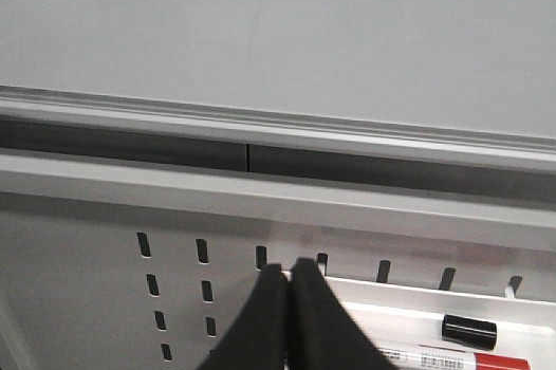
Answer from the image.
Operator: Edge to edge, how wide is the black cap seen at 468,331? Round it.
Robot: 2 cm
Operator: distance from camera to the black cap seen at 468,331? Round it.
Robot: 34 cm
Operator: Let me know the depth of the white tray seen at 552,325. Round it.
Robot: 34 cm
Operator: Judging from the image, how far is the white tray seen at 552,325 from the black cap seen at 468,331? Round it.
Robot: 6 cm
